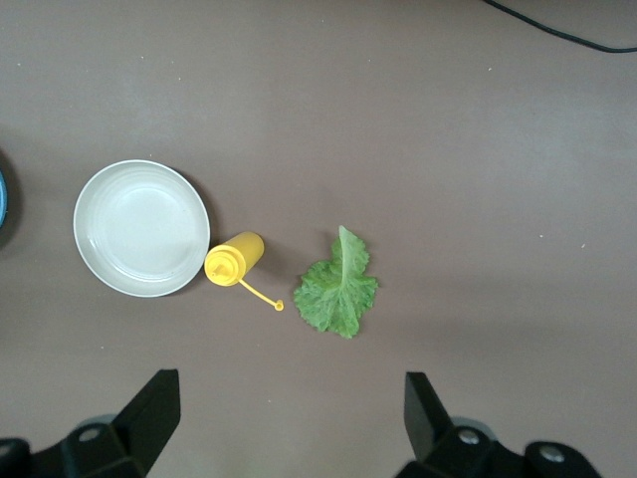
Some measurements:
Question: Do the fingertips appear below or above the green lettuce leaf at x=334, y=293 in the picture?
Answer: below

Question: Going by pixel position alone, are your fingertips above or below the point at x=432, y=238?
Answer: below

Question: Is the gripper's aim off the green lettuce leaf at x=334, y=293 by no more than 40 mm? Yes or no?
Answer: no

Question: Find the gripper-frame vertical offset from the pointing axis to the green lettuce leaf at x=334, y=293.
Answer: 62 mm down

